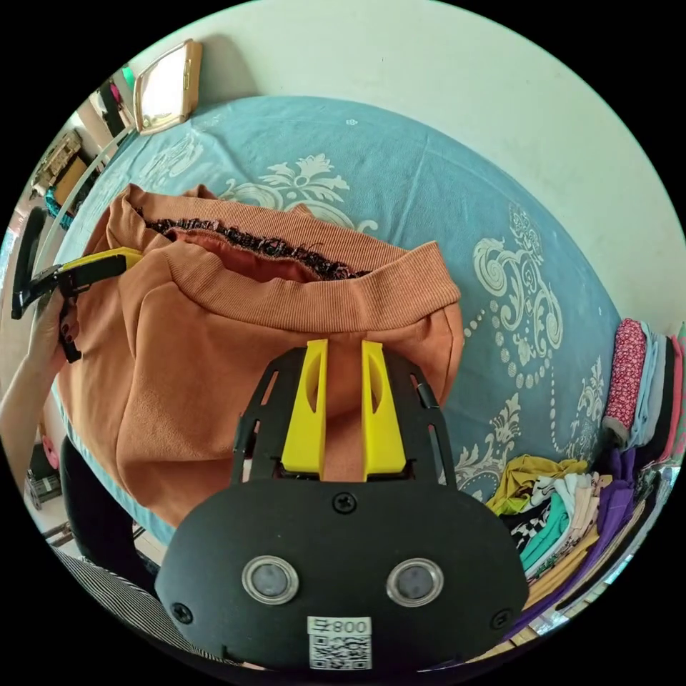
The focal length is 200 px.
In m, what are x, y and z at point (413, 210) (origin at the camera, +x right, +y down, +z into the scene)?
(0.099, -0.193, 0.233)

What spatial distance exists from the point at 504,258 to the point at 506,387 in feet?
0.660

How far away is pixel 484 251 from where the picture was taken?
0.236 meters

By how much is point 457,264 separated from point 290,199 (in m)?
0.243

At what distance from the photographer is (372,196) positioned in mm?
231

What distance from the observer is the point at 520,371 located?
0.739 ft

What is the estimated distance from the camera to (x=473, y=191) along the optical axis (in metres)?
0.244

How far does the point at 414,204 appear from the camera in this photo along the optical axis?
23.4cm

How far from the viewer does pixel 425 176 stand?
23.9cm

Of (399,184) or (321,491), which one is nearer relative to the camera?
(321,491)

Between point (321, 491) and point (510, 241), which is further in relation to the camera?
point (510, 241)

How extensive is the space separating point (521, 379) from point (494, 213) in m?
0.283

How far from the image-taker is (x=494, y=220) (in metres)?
0.244

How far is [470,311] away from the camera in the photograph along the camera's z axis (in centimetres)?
22.6

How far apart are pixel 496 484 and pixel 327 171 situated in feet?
1.748

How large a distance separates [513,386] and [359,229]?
0.989ft

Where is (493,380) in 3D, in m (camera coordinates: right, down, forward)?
(0.199, 0.043, 0.220)

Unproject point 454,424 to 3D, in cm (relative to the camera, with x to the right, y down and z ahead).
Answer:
(13.5, 9.1, 21.0)

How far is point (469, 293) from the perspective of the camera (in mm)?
228

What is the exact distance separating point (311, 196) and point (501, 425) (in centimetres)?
41.0

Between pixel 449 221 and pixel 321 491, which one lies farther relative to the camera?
pixel 449 221
